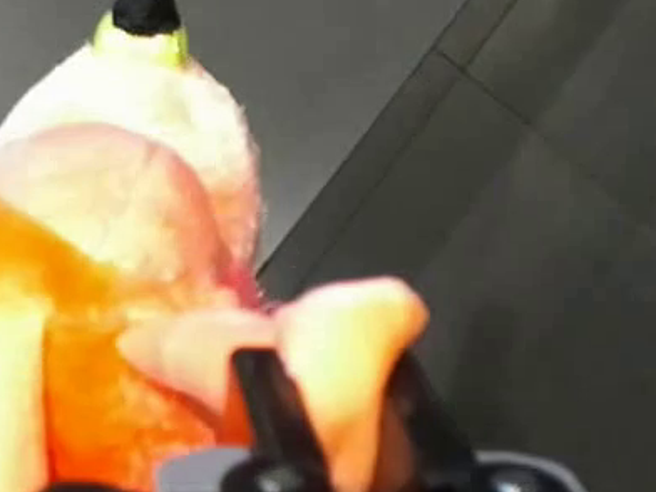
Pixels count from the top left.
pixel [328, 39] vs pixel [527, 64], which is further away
Pixel [527, 64]
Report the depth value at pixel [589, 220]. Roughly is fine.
About 1.5 m
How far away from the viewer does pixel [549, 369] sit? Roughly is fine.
About 1.5 m
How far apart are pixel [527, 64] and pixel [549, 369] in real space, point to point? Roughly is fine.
About 0.4 m
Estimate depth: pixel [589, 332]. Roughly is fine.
About 1.5 m
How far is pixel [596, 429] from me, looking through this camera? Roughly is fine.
About 1.5 m
